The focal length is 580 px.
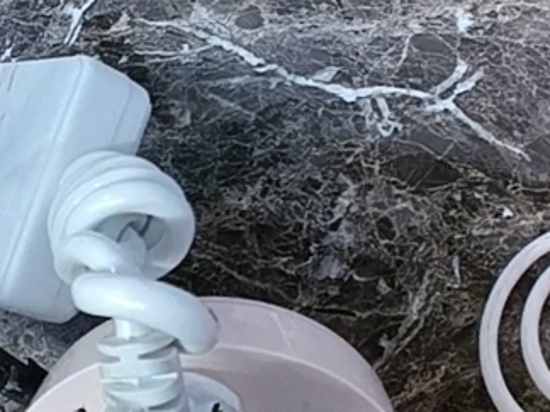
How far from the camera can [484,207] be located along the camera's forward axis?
0.769ft

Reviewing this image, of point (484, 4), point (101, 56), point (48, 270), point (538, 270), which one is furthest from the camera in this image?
point (101, 56)

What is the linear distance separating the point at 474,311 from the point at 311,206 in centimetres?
8.4

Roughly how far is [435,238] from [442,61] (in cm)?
8.6

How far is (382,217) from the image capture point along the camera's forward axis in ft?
0.804

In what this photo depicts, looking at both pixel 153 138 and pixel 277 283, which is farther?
pixel 153 138

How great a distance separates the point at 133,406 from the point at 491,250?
0.179 metres

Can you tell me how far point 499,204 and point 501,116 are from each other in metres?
0.042

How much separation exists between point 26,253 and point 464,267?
6.48 inches

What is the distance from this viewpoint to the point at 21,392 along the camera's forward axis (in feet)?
0.463

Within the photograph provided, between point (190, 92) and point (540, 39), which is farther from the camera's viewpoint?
point (190, 92)

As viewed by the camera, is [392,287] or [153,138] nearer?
[392,287]

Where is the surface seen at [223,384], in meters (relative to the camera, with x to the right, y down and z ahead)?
(-0.009, 0.035, 0.112)

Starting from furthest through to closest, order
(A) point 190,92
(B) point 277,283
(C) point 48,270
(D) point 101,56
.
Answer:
(D) point 101,56 → (A) point 190,92 → (B) point 277,283 → (C) point 48,270

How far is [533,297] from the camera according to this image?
20.8cm

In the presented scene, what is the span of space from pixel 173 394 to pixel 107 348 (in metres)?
0.013

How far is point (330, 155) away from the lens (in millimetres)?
262

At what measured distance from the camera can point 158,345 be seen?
8.8 cm

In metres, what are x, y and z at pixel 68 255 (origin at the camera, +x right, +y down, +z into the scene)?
(-0.036, 0.009, 0.098)

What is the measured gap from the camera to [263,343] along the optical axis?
116mm

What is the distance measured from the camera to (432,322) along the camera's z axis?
223mm

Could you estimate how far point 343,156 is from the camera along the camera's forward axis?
0.261 meters

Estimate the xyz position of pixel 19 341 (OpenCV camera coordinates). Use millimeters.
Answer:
(-125, 71, 267)
